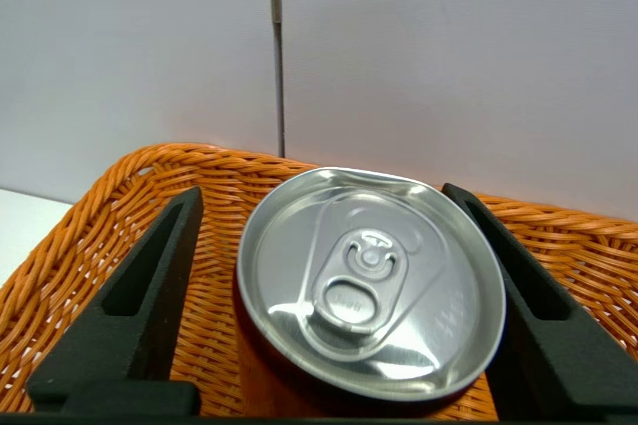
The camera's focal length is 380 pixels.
I'm about to grab the can. How wide is it? Report lengths in inches. Round it. That'd be about 2 inches.
Let me know the depth of the can. Report lengths in inches. Round it. The depth is 3 inches.
